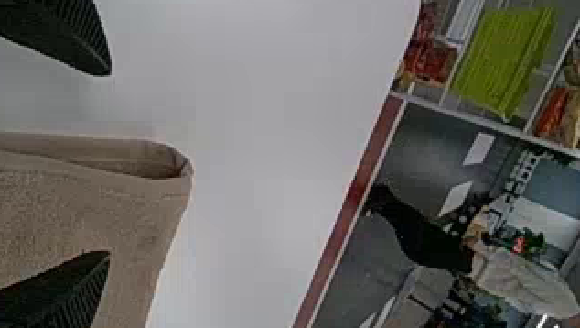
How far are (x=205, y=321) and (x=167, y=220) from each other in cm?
22.3

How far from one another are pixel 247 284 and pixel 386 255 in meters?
4.584

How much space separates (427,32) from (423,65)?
0.388 ft

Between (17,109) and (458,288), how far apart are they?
10.340 metres

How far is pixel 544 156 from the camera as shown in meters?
9.697

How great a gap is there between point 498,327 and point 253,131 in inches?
368.56

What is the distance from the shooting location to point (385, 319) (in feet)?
21.513

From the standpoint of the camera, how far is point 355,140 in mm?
573

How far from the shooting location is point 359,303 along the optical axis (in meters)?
4.761

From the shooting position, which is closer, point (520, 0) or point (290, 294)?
point (290, 294)

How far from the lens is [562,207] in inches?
370.03

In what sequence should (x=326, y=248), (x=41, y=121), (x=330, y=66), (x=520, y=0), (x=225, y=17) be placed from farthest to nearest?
(x=326, y=248), (x=520, y=0), (x=330, y=66), (x=225, y=17), (x=41, y=121)

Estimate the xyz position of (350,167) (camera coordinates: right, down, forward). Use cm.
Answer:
(8.8, 0.5, 59.8)

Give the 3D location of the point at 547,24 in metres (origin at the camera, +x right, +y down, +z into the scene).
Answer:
(0.801, -0.434, 1.284)

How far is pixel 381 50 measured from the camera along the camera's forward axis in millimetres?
515

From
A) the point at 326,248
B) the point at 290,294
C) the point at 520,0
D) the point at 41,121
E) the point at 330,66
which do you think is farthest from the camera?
the point at 326,248

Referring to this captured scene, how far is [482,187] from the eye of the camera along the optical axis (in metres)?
9.124

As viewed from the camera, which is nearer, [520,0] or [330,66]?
[330,66]

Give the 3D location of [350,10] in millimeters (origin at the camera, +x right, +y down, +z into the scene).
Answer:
(62, -162, 420)

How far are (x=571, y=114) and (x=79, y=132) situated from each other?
4.550 ft

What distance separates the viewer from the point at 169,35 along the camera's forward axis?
258 mm

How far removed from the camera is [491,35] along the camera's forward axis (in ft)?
4.431

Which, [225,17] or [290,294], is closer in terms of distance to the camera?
[225,17]
